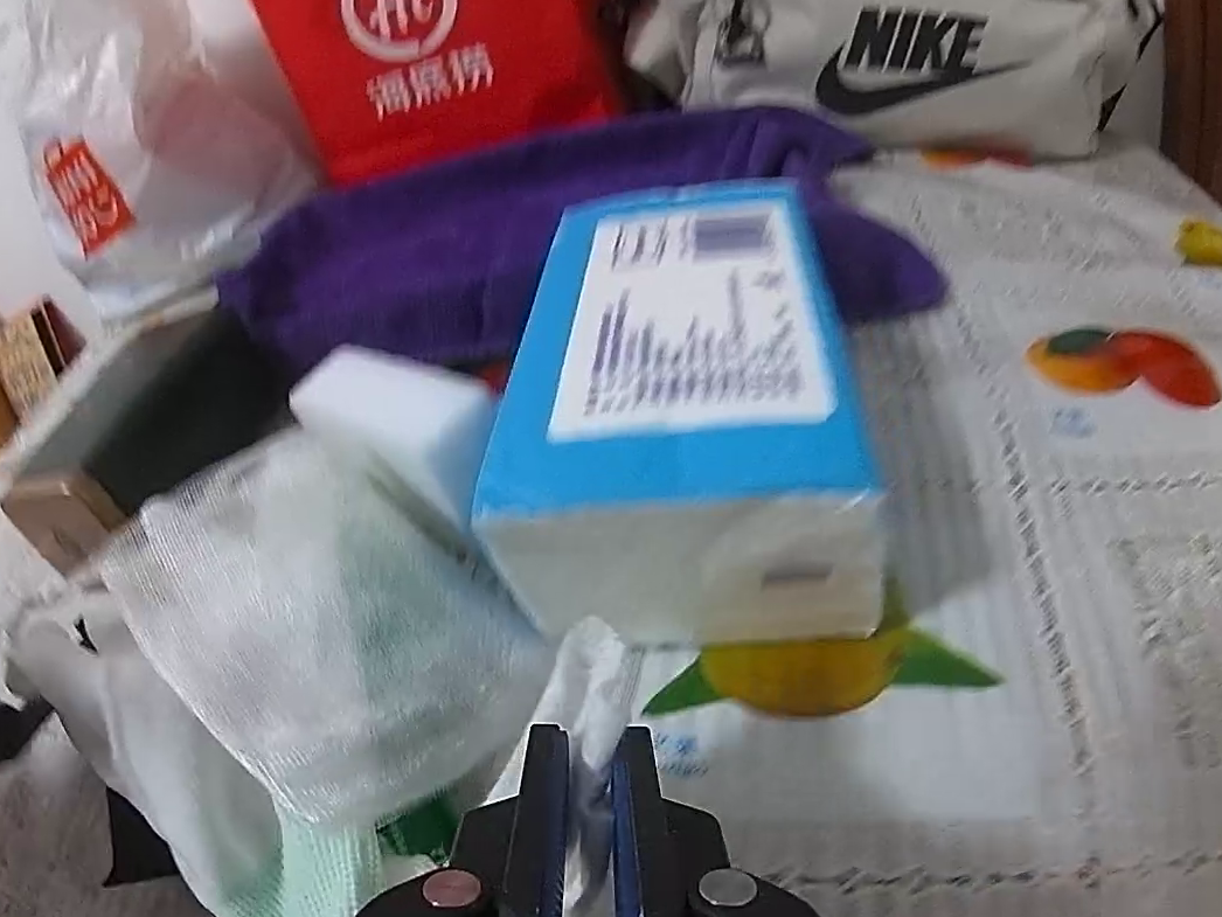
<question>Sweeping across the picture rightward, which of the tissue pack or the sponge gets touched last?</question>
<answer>the tissue pack</answer>
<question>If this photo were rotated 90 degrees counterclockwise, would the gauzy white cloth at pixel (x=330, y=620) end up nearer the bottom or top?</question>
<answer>bottom</answer>
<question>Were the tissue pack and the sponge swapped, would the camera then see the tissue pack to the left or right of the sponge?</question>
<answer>left</answer>
